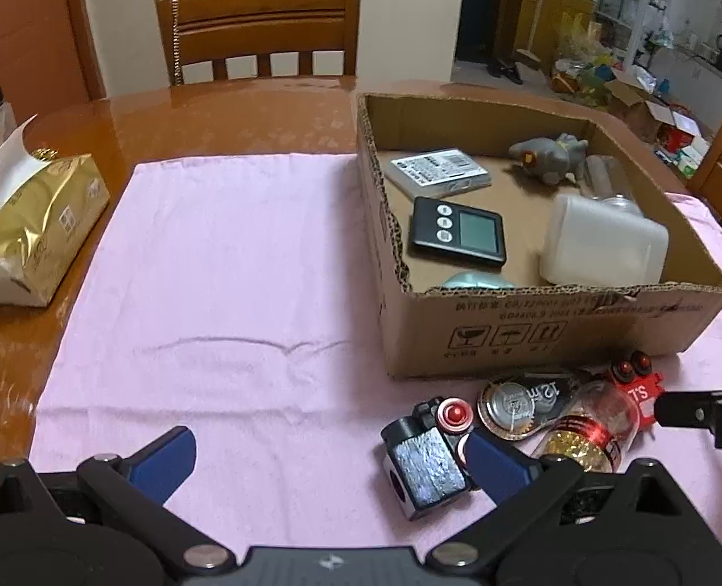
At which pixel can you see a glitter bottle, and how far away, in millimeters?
(591, 429), 179 millimeters

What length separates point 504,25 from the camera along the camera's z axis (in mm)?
3096

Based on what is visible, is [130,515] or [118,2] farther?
[118,2]

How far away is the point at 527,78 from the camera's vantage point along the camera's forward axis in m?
3.05

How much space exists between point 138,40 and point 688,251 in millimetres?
2231

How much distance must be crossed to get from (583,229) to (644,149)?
1.529ft

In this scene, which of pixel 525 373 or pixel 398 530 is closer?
pixel 398 530

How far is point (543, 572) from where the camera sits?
0.05 m

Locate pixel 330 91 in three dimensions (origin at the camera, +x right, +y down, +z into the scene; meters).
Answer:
(-0.037, -0.269, 0.518)

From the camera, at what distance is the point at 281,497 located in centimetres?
19.0

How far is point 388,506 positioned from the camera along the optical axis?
191mm

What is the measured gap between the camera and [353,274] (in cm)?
29.2

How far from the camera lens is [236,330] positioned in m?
0.25

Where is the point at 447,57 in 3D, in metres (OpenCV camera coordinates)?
(0.452, -1.199, 1.885)

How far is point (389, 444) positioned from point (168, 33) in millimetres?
791

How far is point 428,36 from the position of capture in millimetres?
1792

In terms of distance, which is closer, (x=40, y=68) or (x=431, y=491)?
(x=431, y=491)

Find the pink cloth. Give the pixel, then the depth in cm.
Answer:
(221, 302), 26.9 cm

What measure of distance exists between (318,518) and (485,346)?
0.406ft
